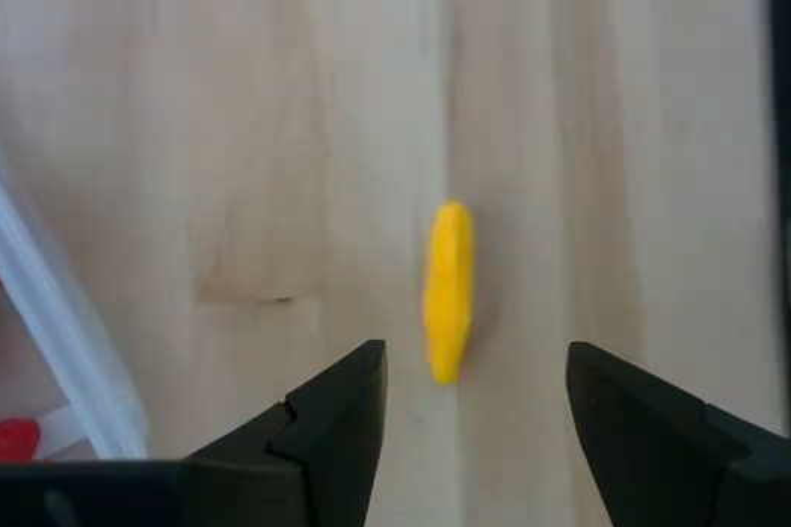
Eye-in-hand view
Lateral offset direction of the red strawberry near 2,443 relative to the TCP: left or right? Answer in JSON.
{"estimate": "left"}

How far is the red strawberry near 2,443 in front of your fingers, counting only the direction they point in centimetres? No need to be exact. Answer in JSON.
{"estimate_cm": 2}

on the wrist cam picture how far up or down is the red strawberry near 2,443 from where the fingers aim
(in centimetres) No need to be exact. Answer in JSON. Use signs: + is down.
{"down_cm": 4}

